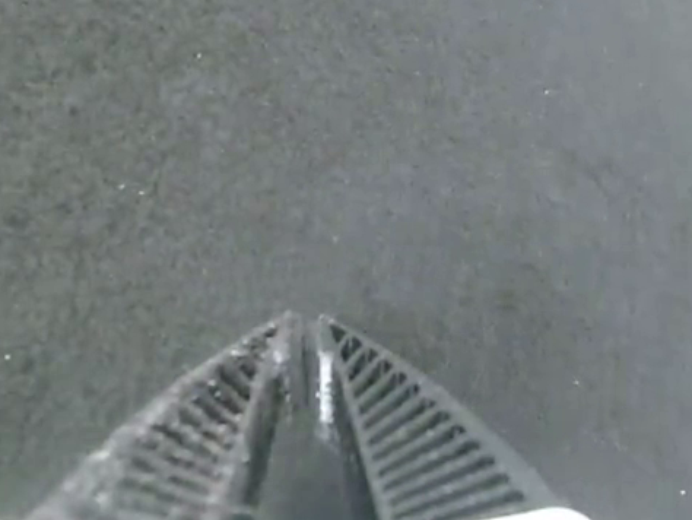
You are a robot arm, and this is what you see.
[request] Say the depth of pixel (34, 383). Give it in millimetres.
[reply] 146 mm.
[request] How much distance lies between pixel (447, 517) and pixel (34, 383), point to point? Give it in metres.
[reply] ~0.098 m
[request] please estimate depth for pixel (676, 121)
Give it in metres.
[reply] About 0.249 m.
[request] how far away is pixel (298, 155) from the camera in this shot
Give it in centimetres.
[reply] Roughly 18.4 cm.
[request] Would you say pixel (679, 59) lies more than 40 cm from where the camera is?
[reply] no
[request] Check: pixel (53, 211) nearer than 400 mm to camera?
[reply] yes
